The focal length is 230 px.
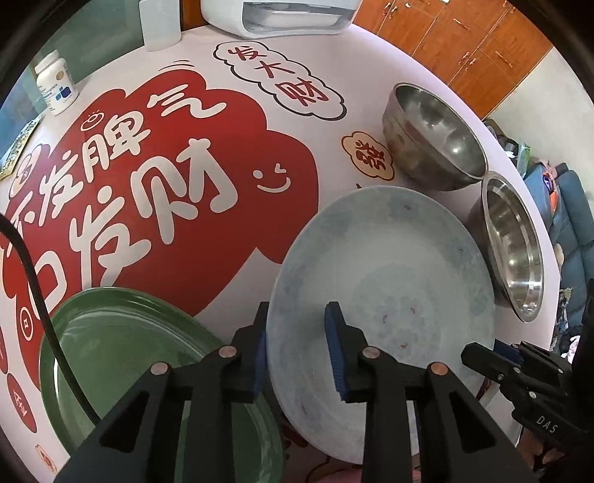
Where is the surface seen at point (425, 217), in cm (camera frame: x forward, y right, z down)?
(14.6, 9.4, -2.5)

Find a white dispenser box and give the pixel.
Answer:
(281,14)

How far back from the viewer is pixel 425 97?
0.513 feet

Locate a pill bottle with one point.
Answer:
(55,86)

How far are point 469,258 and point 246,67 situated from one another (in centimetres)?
29.8

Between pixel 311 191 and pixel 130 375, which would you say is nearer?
pixel 130 375

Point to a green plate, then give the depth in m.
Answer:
[123, 352], 0.096 m

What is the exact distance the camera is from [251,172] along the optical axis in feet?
0.504

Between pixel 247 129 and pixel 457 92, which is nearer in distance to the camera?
pixel 247 129

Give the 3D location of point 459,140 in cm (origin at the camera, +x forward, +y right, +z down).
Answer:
(16.3, 16.3, -11.1)

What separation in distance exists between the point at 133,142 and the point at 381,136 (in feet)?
0.760

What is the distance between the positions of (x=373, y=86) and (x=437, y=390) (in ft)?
1.059

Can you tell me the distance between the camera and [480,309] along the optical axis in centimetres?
13.4

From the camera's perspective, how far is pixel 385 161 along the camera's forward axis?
18.5cm

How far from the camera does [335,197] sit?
161mm

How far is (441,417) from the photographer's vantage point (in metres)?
0.043

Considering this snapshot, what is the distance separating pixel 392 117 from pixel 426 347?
174 millimetres

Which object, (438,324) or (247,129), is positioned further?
(247,129)

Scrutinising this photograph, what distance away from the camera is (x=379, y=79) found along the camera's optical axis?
241 mm

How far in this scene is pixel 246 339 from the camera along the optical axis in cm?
8.8

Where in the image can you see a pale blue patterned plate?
[390,268]
